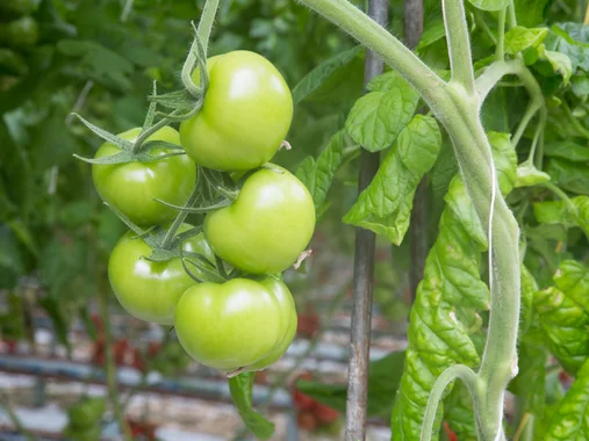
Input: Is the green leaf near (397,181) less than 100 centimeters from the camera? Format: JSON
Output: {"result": true}
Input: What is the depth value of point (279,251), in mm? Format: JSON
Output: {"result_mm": 638}
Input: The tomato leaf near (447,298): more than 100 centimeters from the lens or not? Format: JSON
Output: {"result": false}
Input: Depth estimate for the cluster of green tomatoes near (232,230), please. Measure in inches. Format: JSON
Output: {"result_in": 24.8}
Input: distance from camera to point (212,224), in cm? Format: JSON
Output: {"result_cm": 64.1}
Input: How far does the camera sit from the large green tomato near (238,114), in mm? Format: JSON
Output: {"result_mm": 612}
